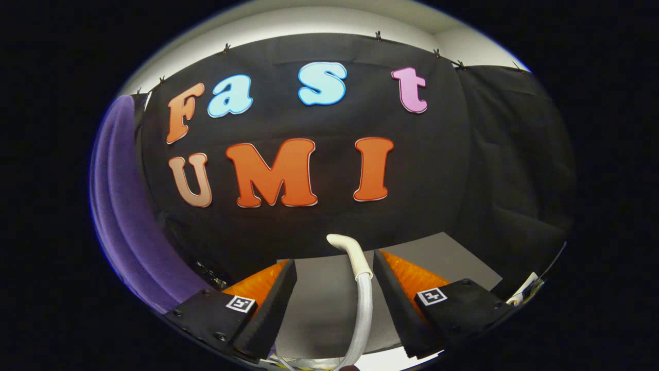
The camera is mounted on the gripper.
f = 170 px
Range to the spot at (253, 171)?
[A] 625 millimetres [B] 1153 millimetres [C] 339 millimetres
A
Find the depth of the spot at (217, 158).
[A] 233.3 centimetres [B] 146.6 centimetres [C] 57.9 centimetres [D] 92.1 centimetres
C
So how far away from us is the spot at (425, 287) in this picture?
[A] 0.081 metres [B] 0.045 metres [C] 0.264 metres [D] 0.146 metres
A
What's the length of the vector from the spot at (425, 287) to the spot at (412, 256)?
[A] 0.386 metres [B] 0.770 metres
A
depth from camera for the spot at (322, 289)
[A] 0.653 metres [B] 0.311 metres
B
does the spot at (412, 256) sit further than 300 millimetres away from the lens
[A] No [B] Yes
B
